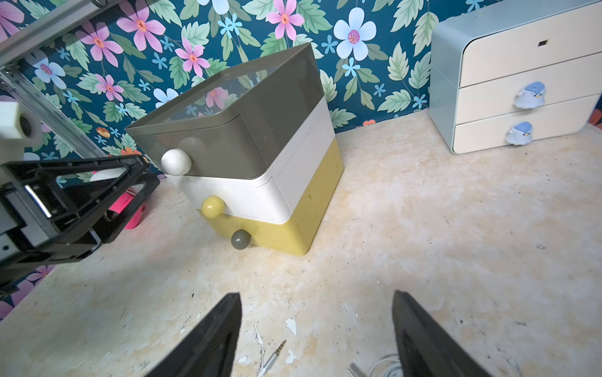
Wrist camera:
If the picture were mirrored horizontally, on which side of the pale knob @ (176,162) would the yellow bottom tier @ (287,237) show up, left or right?
A) right
B) left
=> B)
Assuming the lens faces south, is the pale knob @ (176,162) east or west of the yellow bottom tier @ (287,237)?
A) west
B) east
=> B)
Relative to the gripper in the camera image, which side does the yellow knob @ (214,206) leave unoccupied, left or right?
A) left
B) right
=> B)
Suppose someone nudged the yellow knob @ (214,206) farther from the gripper. In the camera's view, would it shift left or right?
A) left
B) right
=> A)
If the drawer @ (509,52) is the target, which direction of camera turn would correct the aim, left or right?
A) right
B) left
=> A)
